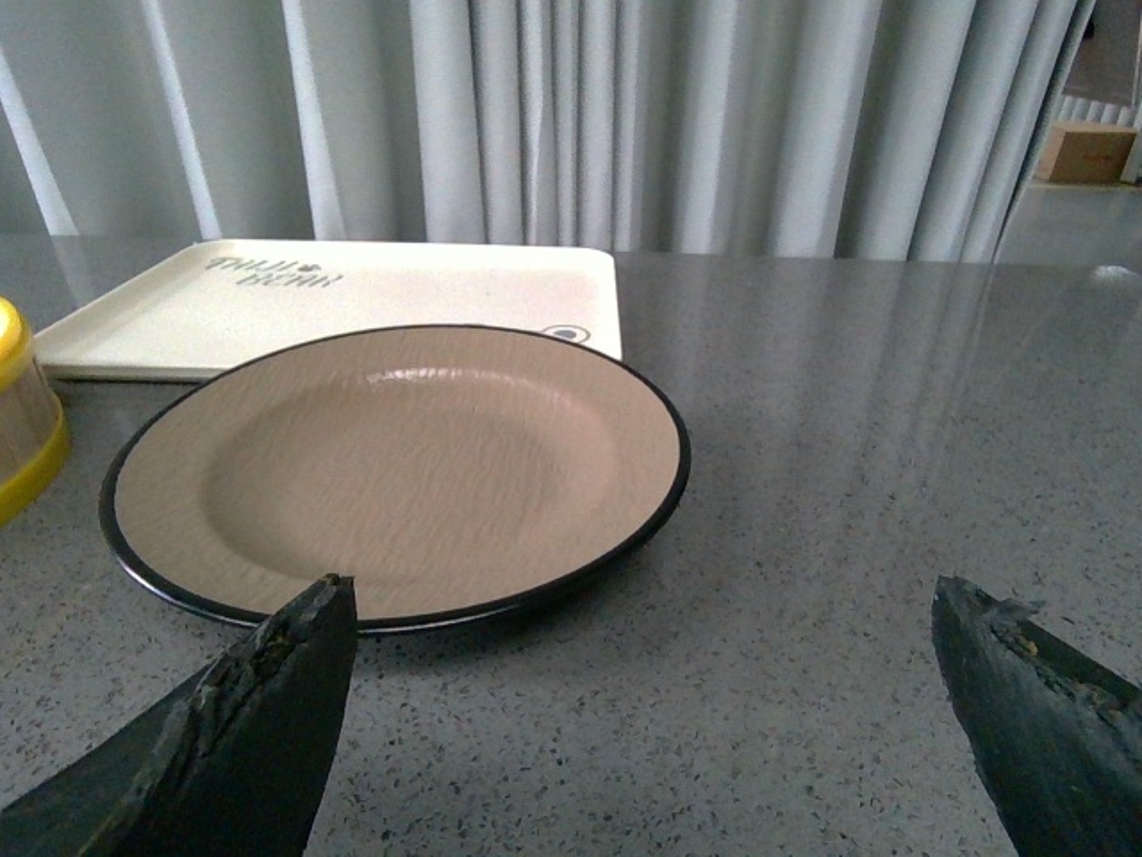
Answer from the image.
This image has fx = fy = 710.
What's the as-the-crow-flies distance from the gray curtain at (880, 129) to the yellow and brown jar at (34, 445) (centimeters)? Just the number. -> 70
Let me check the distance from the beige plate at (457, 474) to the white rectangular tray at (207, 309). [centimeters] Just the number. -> 35
